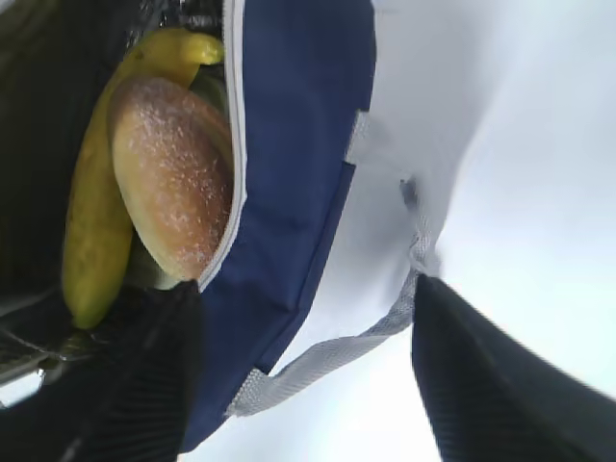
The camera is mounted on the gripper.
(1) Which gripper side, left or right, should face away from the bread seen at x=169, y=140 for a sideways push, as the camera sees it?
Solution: right
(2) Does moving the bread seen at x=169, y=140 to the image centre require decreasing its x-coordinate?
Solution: no
